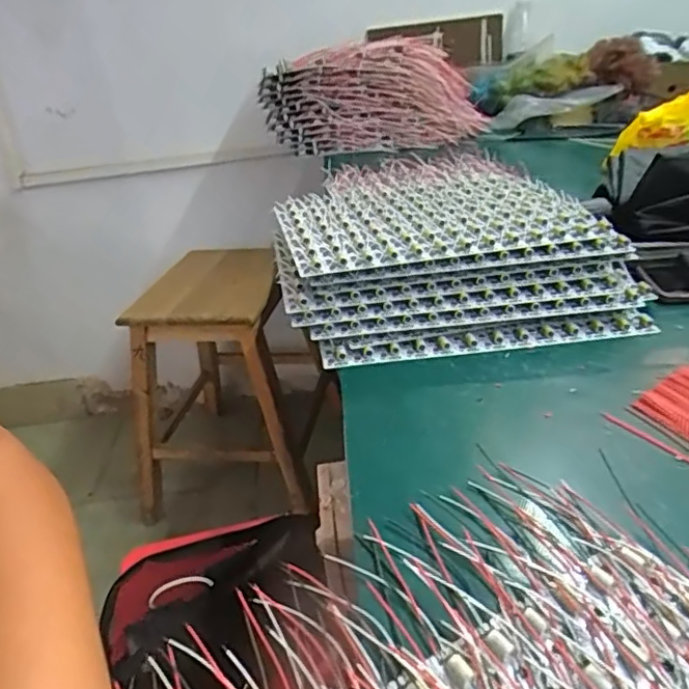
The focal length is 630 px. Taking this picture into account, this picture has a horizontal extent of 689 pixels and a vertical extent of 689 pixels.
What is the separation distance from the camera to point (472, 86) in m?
1.22

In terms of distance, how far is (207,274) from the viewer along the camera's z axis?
1290mm

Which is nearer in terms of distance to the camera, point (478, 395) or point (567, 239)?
point (478, 395)

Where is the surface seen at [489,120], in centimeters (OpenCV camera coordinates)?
(28.3, -43.7, 123.6)

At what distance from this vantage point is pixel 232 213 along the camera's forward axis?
4.779 ft

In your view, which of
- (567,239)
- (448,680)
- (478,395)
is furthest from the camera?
(567,239)

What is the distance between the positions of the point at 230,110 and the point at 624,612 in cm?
126.6

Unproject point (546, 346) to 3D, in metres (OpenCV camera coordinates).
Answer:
(0.170, 0.001, 0.533)

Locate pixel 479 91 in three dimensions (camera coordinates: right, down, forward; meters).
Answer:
(0.266, -0.497, 1.244)

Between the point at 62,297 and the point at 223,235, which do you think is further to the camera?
the point at 62,297

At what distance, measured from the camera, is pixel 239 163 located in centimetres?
138.7

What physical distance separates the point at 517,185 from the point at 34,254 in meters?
1.32

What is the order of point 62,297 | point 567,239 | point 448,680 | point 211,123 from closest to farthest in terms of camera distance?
point 448,680, point 567,239, point 211,123, point 62,297

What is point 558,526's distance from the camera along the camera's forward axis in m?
0.35

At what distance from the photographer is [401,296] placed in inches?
21.70

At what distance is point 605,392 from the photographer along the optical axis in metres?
0.46

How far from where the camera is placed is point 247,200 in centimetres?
141.3

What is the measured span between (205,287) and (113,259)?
1.680 ft

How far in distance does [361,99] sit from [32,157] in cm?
84.3

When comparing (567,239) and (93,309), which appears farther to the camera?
(93,309)

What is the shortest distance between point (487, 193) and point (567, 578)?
18.66 inches

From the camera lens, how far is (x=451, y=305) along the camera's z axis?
0.55 m

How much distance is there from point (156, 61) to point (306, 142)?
0.43 meters
